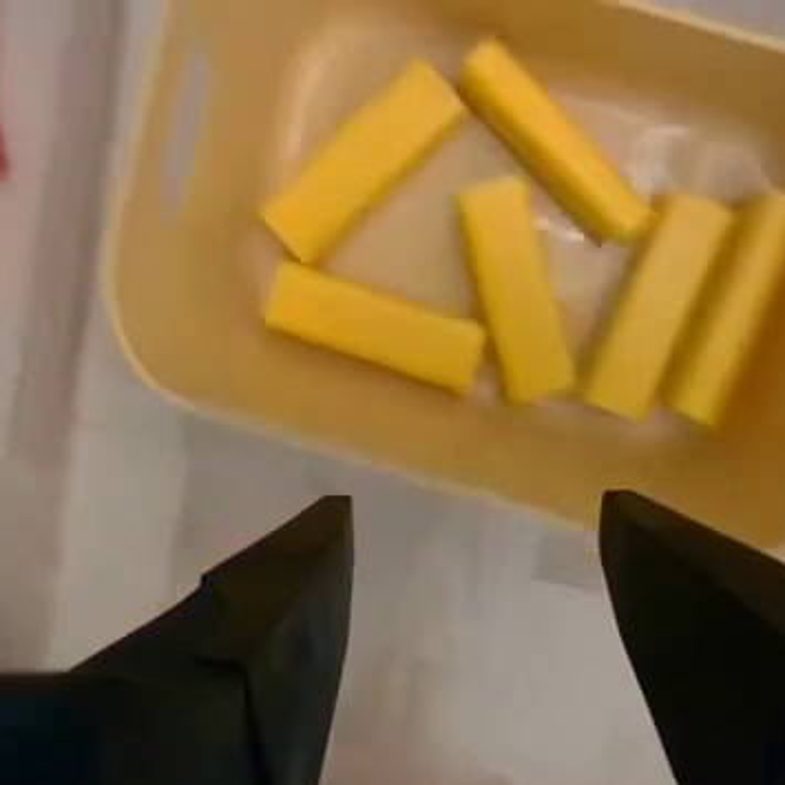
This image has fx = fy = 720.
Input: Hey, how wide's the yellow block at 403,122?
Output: Just about 25 mm.
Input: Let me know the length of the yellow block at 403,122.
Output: I'd put the yellow block at 403,122 at 74 mm.
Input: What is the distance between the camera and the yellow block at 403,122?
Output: I'd estimate 228 mm.
